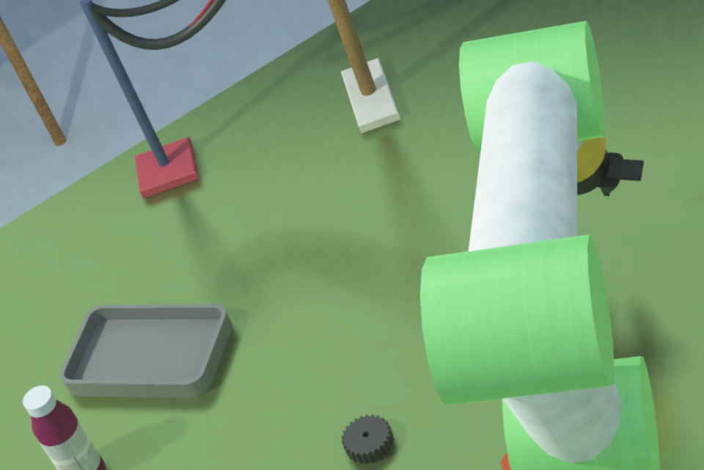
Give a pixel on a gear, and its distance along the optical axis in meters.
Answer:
(367,439), 1.597 meters

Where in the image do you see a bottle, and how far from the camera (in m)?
[61,432], 1.618 m

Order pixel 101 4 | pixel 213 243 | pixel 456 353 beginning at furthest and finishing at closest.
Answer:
1. pixel 101 4
2. pixel 213 243
3. pixel 456 353

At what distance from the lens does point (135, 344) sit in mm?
1804

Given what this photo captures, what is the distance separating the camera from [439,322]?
3.457ft

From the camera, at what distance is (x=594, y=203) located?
1.762 metres

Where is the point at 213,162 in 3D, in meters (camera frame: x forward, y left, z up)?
(1.999, 0.171, 0.089)

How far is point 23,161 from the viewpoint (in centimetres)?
364.7

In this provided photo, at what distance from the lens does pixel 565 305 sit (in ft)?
3.390

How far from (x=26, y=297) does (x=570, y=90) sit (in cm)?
81.0

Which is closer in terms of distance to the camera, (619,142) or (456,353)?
(456,353)

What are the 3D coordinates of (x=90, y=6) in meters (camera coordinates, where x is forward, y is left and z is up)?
(1.831, 0.296, 0.259)

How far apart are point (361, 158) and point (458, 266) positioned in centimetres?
86.4

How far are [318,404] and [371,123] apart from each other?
42.1cm

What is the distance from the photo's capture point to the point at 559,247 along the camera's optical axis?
106.1 centimetres

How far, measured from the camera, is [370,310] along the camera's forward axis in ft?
5.719

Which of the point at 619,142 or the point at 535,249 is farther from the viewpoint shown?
the point at 619,142

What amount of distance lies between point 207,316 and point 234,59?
196.7 centimetres

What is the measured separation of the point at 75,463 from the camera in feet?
5.407
